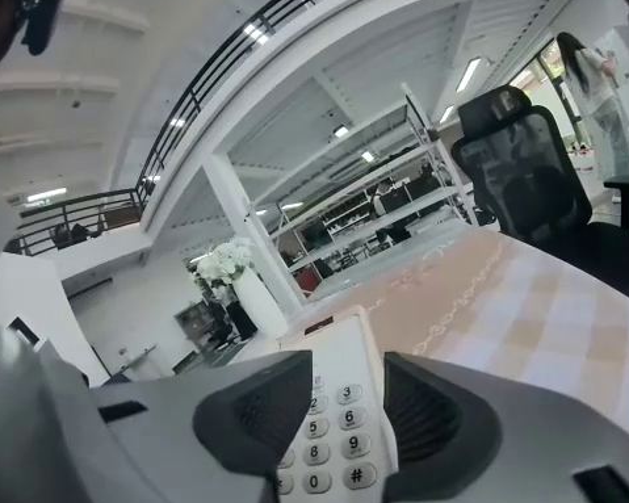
Camera-to-surface at [326, 374] range? Answer: 0.14 m.
Report the depth value at the surface at [221, 213]. Answer: 4.72 m.
For the log: distance between the surface at [239, 206] and the surface at [493, 307]? Answer: 2.30 m.
I need the actual distance from the surface at [326, 131] to the surface at [326, 374], not the on-screen one. Answer: 3.96 m.
So how far away from us is the surface at [395, 322] in this picture? Answer: 0.25 m.
Compute the depth of the surface at [263, 258] in camera coordinates. Answer: 2.15 m.
